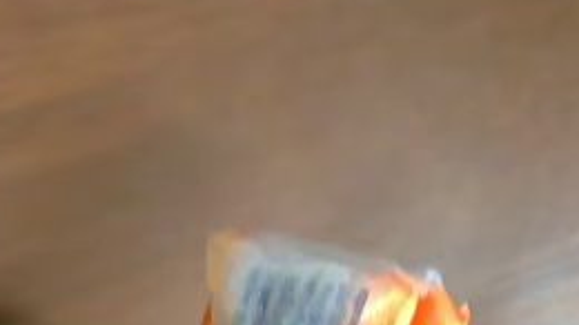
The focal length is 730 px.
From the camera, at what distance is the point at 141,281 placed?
29.0 cm

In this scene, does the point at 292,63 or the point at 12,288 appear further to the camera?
the point at 292,63

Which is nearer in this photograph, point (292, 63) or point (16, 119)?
point (16, 119)

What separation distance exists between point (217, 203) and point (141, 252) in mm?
37

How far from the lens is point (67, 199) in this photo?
282 millimetres

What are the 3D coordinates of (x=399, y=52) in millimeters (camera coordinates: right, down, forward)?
(49, -49, 329)

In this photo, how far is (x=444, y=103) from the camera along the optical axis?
0.335 meters

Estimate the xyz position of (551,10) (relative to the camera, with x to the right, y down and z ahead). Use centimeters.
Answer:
(12.6, -7.3, 35.5)

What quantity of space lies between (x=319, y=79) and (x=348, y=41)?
0.86 inches

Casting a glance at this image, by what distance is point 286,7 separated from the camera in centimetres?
31.2

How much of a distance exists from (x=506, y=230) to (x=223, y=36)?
0.160m

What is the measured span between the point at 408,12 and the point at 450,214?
0.094m

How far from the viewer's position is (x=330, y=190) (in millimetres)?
317

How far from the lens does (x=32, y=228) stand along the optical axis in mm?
278

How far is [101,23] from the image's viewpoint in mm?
288

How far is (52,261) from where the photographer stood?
0.280 m

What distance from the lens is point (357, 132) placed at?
32.1 centimetres

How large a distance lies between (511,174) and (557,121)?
0.037 metres

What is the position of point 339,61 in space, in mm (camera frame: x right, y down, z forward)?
(22, -44, 320)
